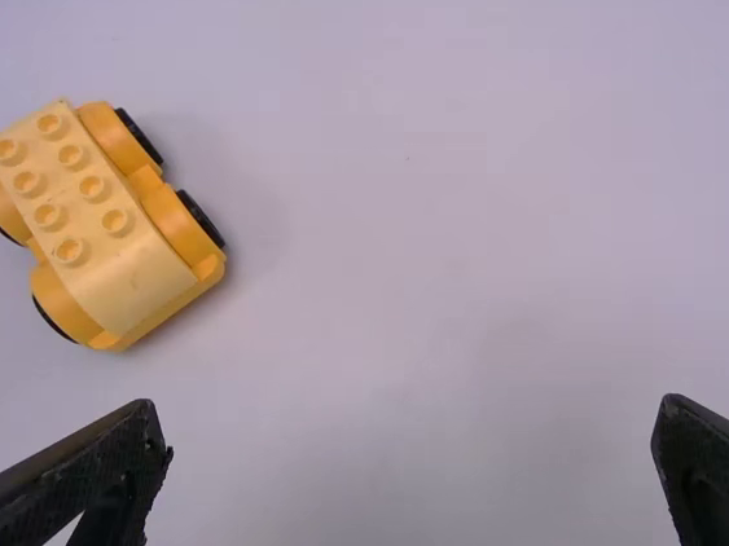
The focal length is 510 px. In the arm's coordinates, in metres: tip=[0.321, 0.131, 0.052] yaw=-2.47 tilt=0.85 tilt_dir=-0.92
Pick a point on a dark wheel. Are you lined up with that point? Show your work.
Dark wheel: pixel (123, 115)
Spot straight below the gripper: (405, 440)
Error right in the image ≈ -0.108 m
Error up in the image ≈ 0.116 m
Image right, in the arm's axes = (cos(yaw), sin(yaw)) = (cos(-2.47), sin(-2.47)) = (-0.783, -0.622)
Image up, in the arm's axes = (-sin(yaw), cos(yaw)) = (0.622, -0.783)
Move = error right · image right + error up · image up = -0.108 · (-0.783, -0.622) + 0.116 · (0.622, -0.783) = (0.157, -0.024) m
New position = tip + move = (0.321, 0.131) + (0.157, -0.024) = (0.478, 0.107) m
Length of the move = √(0.157² + (-0.024)²) = 0.159 m
Lined up (within 0.02 m)? 0.159 ≥ 0.02, so no
